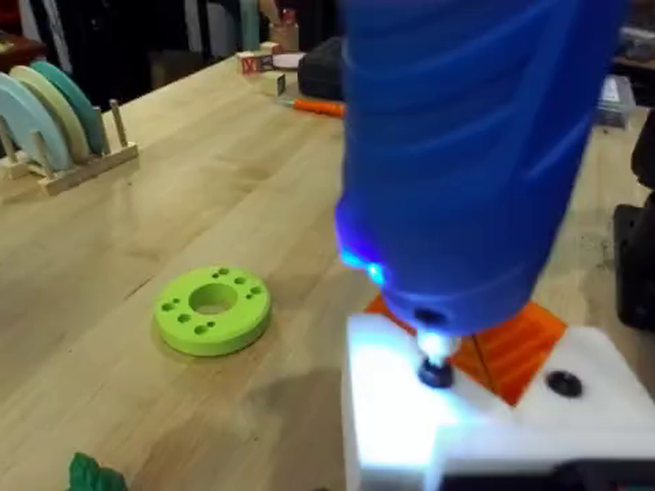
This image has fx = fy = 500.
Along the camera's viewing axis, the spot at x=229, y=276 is 16.3 inches out.
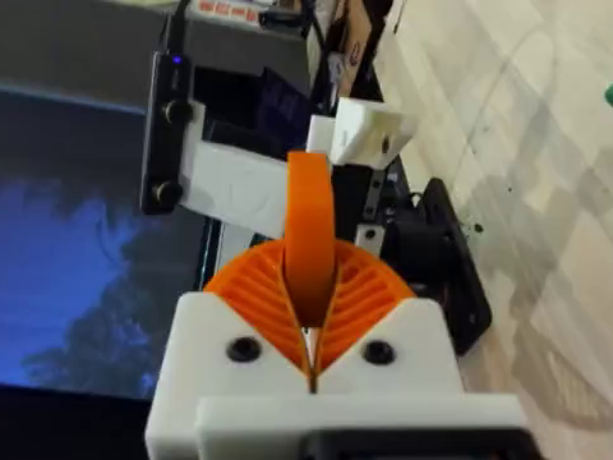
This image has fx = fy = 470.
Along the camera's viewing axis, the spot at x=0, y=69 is 119.6 inches out.
